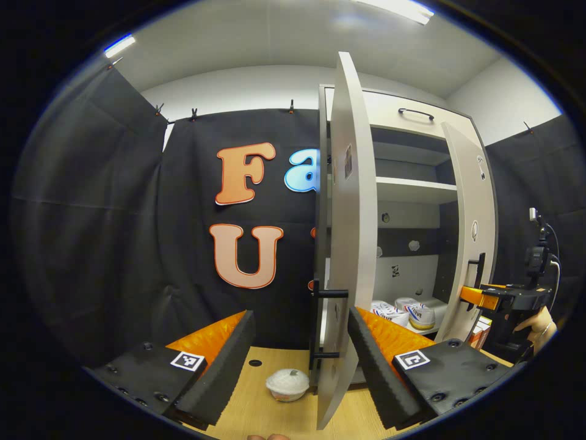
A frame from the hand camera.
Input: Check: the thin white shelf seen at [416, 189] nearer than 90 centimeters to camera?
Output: yep
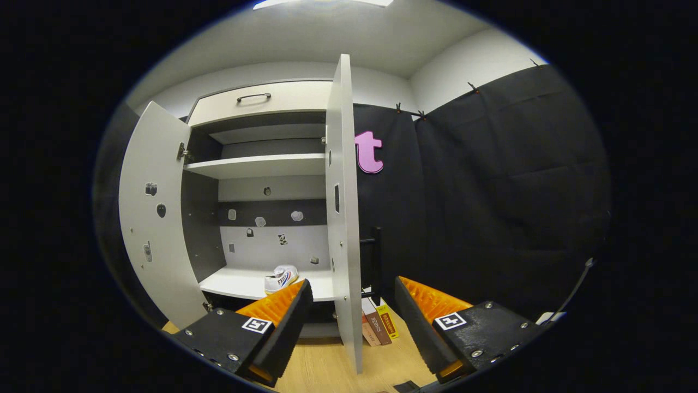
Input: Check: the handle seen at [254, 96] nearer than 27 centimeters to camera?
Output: nope
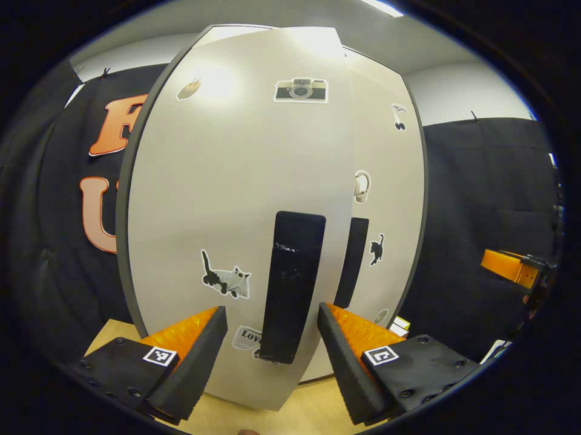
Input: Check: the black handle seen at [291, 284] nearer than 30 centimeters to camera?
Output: yep
